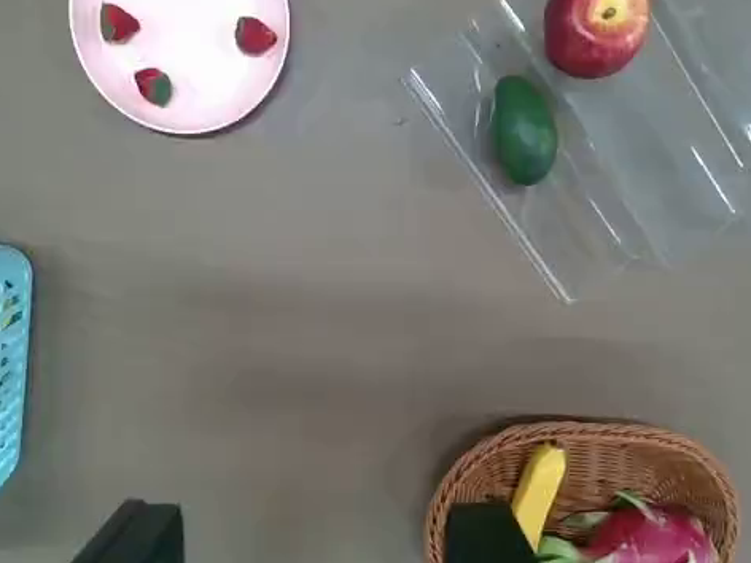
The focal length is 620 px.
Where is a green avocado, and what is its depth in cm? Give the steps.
Position in the image: (524, 128)
Opposite edges: (507, 75), (534, 183)
Span in pixels = √((534 - 507)² + (183 - 75)²) = 111 px
Physical span ≈ 9.9 cm
Distance = focal length × physical span / span in pixels = 620 × 9.9 / 111 = 55.3 cm
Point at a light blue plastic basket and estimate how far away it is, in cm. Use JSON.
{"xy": [5, 344], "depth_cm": 57.6}
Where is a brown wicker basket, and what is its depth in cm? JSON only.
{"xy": [592, 463], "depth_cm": 69.7}
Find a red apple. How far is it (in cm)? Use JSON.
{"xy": [595, 18], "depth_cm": 44.7}
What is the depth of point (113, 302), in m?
0.639
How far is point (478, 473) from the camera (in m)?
0.670
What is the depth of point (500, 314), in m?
0.663
